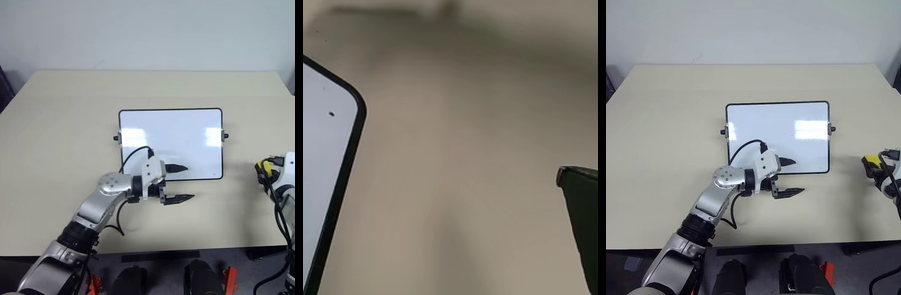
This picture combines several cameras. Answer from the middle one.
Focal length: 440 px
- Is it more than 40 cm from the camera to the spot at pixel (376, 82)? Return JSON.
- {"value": false}
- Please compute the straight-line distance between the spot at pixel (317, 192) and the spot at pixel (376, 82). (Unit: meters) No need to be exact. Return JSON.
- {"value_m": 0.11}
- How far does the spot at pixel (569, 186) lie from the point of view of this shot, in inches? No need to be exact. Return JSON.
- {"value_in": 4}
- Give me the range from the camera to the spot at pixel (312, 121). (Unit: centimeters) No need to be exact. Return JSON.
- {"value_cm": 15}
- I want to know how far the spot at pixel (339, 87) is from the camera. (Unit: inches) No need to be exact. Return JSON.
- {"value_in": 6}
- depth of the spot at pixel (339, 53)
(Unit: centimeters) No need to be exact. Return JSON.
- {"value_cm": 25}
